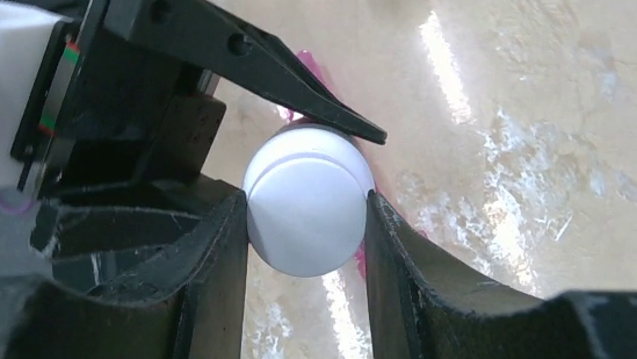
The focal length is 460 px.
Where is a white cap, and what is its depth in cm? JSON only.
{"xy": [309, 181], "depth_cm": 14.1}
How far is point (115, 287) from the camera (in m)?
0.07
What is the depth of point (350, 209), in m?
0.14
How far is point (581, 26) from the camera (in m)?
0.34
